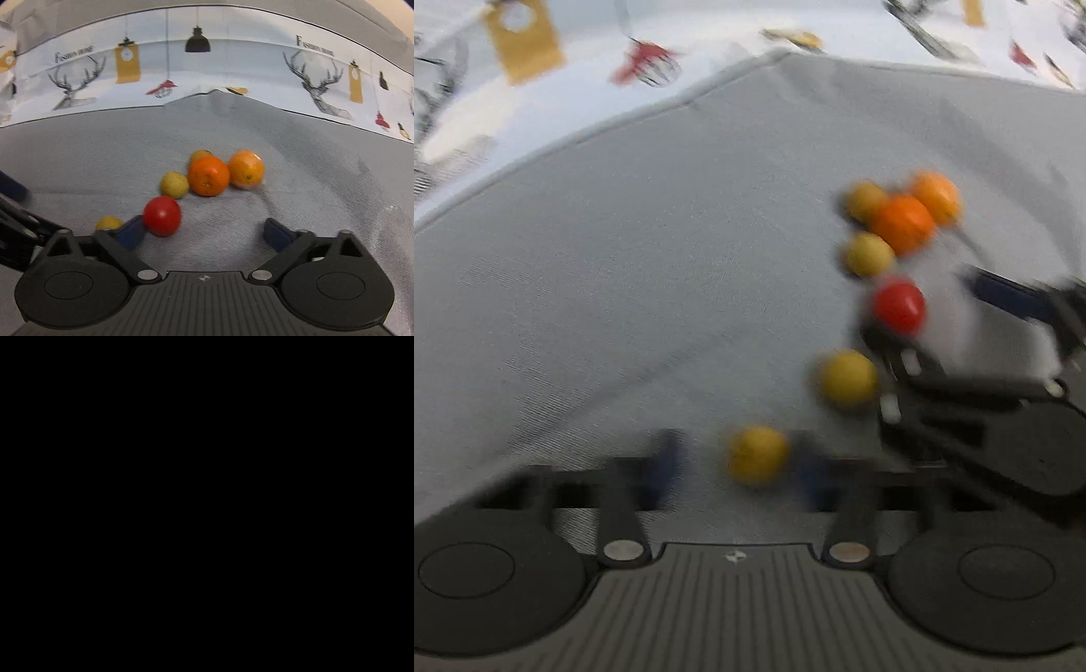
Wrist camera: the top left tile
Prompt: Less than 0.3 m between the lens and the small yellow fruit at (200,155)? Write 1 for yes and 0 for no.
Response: 1

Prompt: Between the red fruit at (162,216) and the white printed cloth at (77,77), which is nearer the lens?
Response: Comparing how far the white printed cloth at (77,77) and the red fruit at (162,216) are from the camera, the nearer is the red fruit.

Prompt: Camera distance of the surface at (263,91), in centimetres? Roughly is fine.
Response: From the lens, the surface at (263,91) is about 35 cm away.

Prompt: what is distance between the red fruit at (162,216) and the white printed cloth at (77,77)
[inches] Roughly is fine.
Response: Going straight from the red fruit at (162,216) to the white printed cloth at (77,77) covers 18 in.

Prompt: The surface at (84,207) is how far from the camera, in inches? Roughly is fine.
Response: The distance from the camera to the surface at (84,207) is 6 in.

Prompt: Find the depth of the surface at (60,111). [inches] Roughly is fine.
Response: Relative to the camera, the surface at (60,111) sits at a depth of 12 in.

